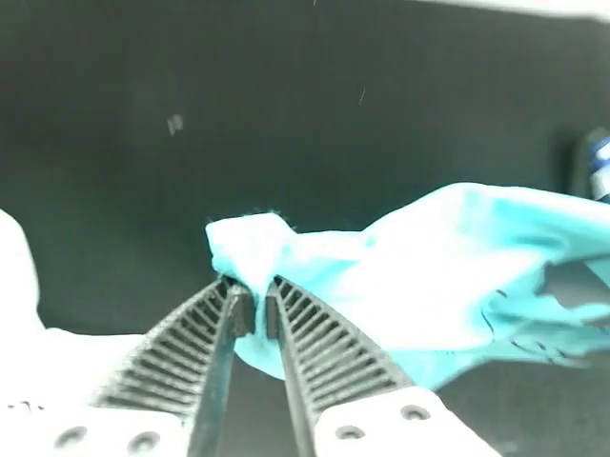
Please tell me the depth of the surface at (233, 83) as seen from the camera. 40.9 cm
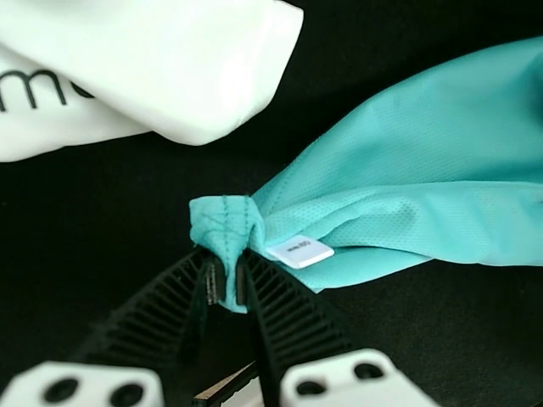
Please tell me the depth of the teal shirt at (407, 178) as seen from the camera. 16.4 cm
